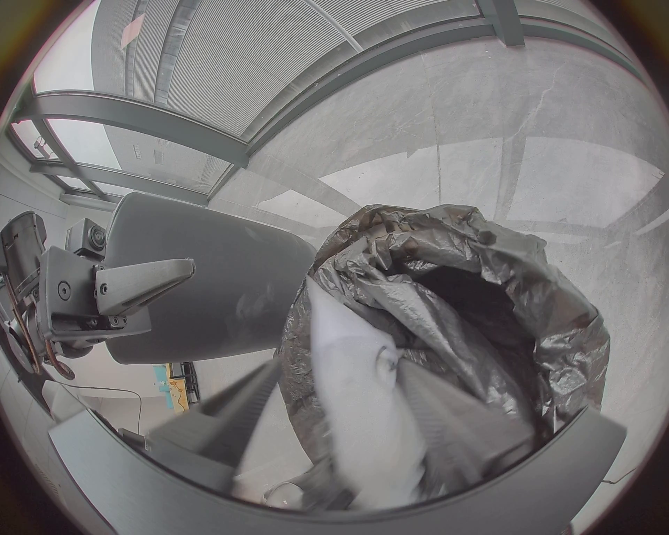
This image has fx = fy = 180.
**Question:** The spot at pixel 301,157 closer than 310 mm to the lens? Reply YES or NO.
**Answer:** NO

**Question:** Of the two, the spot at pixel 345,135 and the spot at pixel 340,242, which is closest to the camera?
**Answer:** spot at pixel 340,242

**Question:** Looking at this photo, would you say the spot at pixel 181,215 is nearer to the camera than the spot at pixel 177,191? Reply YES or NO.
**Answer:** YES

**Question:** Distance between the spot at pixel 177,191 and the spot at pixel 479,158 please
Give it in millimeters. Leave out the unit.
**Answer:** 2849

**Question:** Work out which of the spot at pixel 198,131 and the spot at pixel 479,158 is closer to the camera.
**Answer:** spot at pixel 479,158

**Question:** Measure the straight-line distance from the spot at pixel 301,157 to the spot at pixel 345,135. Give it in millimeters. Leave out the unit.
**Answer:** 216

